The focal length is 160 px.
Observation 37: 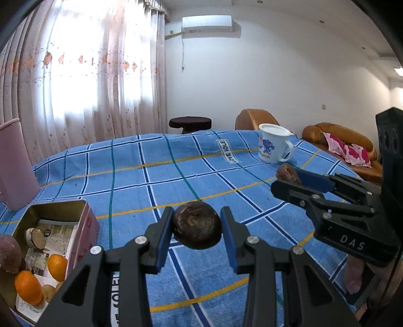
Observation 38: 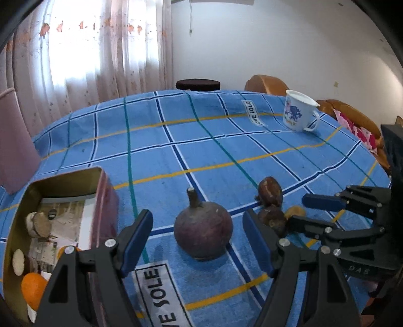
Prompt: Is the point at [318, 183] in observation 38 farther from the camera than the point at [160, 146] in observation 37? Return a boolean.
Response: false

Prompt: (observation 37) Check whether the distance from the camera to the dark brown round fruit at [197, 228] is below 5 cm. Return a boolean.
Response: false

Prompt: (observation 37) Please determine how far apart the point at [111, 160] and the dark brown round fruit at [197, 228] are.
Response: 34.5 cm

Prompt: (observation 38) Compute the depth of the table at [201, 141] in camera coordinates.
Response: 27.6 cm

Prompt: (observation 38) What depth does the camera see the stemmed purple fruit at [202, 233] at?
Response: 10.6 cm

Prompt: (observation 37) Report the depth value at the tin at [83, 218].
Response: 15.2 cm

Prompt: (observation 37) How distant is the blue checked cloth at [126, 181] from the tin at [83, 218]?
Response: 16.5 cm

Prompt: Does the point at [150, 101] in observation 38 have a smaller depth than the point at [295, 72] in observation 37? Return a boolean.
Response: true

